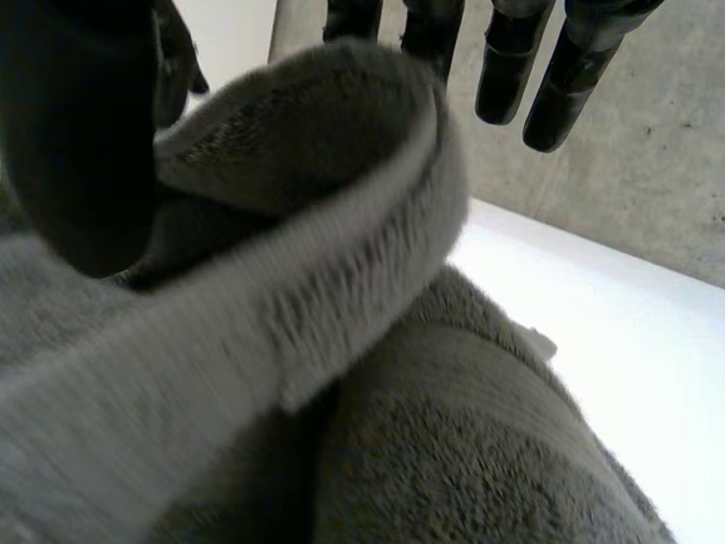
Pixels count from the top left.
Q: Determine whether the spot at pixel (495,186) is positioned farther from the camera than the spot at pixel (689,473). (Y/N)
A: Y
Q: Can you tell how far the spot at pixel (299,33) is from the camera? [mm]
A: about 896 mm
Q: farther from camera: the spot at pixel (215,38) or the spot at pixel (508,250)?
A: the spot at pixel (215,38)
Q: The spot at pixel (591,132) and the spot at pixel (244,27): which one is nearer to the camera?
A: the spot at pixel (591,132)
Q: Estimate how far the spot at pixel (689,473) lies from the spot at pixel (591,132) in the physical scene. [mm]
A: about 466 mm
